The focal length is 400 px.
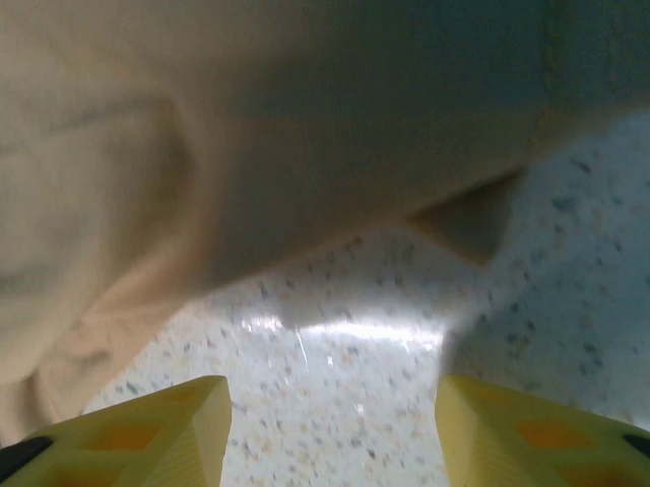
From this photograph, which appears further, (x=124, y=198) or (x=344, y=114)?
(x=124, y=198)

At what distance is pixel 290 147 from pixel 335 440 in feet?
0.274

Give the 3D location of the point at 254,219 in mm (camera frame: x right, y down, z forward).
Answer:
(-17, -7, 93)

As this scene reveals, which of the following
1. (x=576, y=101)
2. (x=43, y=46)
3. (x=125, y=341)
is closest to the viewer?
(x=576, y=101)

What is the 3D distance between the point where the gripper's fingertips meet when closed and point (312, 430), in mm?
30

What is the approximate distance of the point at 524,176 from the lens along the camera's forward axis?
0.245 feet

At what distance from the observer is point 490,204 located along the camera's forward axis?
7.8 cm

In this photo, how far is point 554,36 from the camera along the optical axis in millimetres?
65

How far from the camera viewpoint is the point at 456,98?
7.2cm

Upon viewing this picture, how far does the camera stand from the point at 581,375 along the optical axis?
0.086 metres

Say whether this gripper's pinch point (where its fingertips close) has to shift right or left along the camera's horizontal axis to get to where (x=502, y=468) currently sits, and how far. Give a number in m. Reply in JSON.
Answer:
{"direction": "right", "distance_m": 0.026}

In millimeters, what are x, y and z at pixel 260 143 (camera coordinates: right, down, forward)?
(-14, -23, 86)

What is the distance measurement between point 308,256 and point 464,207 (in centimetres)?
3.7

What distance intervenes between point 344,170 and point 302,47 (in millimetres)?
25

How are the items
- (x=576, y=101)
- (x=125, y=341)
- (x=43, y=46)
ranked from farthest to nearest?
(x=125, y=341)
(x=43, y=46)
(x=576, y=101)

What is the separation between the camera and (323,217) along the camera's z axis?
88 mm

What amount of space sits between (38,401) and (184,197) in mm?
111

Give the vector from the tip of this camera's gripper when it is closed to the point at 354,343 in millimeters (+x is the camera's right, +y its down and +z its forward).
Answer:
(6, -10, 7)

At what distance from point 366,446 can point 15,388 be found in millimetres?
130

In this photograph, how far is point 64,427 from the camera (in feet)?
0.219

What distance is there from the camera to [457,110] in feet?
0.238

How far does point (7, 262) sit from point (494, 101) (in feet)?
0.459

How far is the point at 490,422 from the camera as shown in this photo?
67 mm

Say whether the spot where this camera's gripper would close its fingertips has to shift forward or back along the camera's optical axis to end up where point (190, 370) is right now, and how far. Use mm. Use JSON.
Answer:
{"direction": "forward", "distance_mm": 28}

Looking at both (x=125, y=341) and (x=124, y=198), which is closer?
(x=124, y=198)

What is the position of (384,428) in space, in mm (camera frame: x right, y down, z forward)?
(16, 49, 107)

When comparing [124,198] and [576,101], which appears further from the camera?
[124,198]
